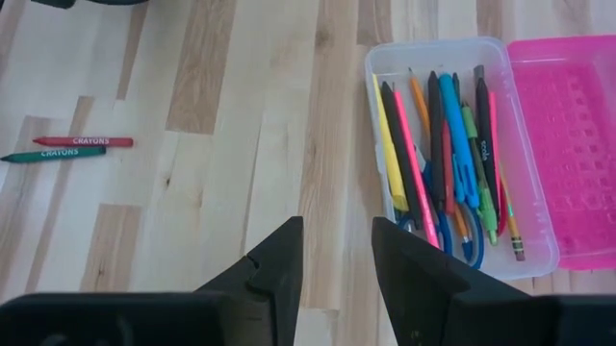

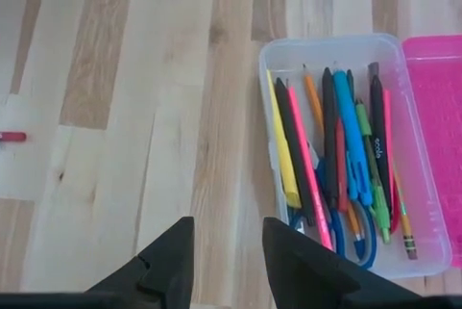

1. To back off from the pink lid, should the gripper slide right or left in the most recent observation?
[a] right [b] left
b
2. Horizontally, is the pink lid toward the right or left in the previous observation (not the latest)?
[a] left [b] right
b
